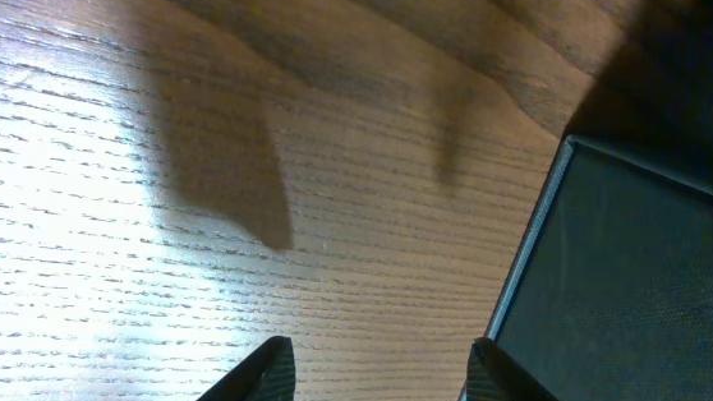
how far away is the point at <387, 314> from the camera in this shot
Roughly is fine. 13 centimeters
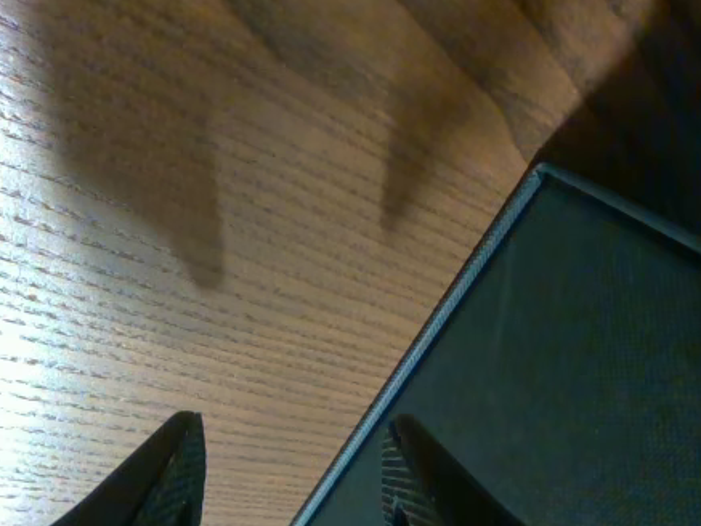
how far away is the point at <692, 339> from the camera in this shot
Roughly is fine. 10 centimeters
